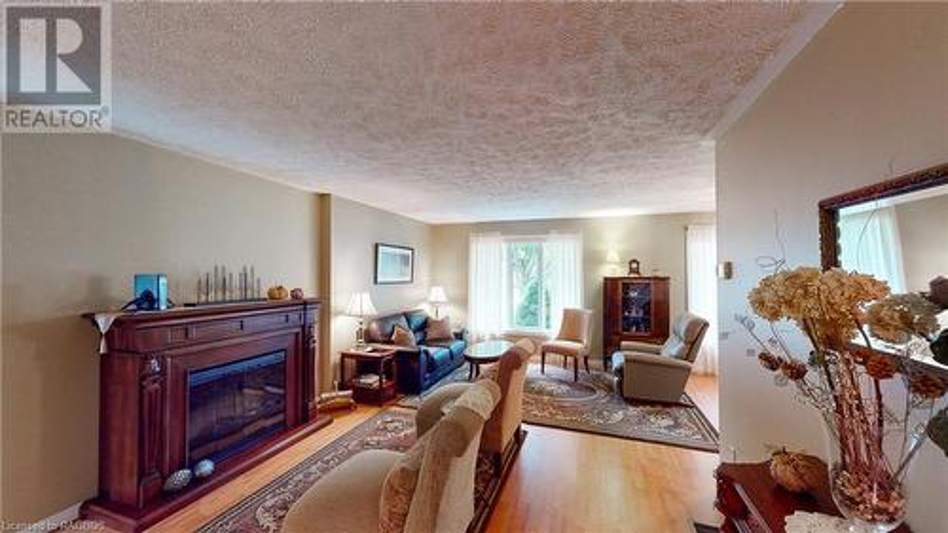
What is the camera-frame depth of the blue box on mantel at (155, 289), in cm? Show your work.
Edge pixels: (155, 273), (155, 309)
True size parallel to the image plane ≈ 23.4 cm
Size in the image = 309 − 273 = 36 px
Focal length ≈ 360 px
Depth = focal length × true size / size in the image = 360 × 23.4 / 36 = 234.0 cm
